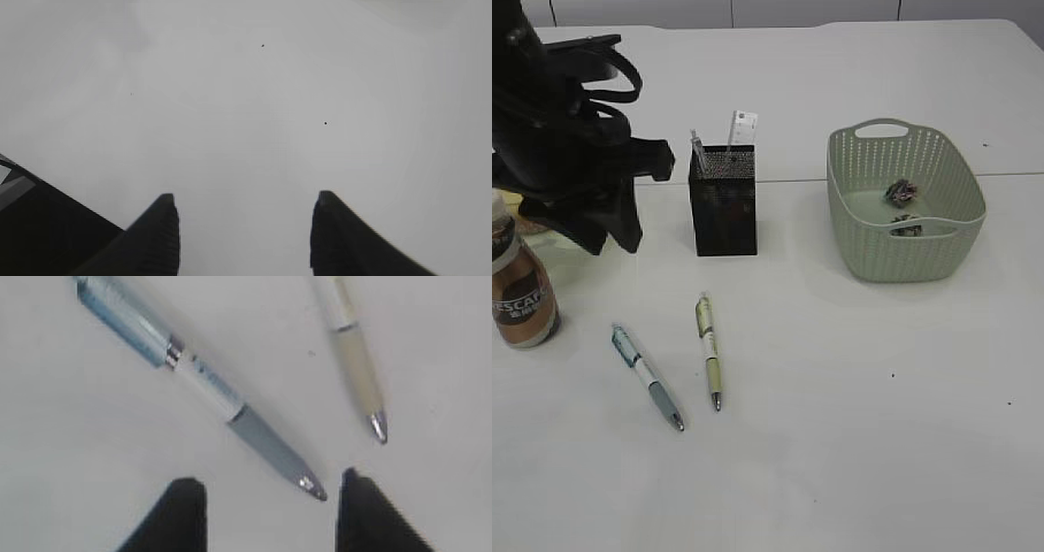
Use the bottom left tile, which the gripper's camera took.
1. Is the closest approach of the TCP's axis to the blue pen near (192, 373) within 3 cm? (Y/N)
N
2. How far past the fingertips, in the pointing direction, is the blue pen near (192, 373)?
approximately 5.8 in
